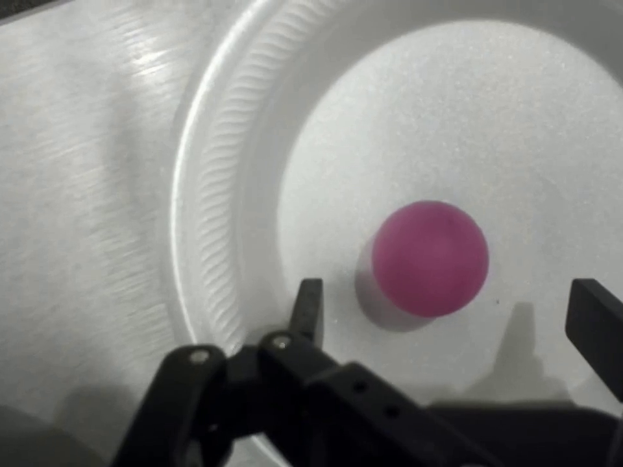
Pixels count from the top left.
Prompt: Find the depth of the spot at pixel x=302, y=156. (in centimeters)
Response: Around 17.0 cm.

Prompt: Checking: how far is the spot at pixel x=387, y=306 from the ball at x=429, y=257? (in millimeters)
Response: Straight line: 39 mm.

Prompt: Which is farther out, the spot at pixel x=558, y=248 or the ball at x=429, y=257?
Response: My answer is the spot at pixel x=558, y=248.

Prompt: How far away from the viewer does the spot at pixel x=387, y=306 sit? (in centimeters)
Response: The spot at pixel x=387, y=306 sits about 17.7 cm away.

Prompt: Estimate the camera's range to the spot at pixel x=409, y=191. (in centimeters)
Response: About 17.3 cm from the camera.

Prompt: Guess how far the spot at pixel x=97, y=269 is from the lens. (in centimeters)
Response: 17.7 cm from the camera.

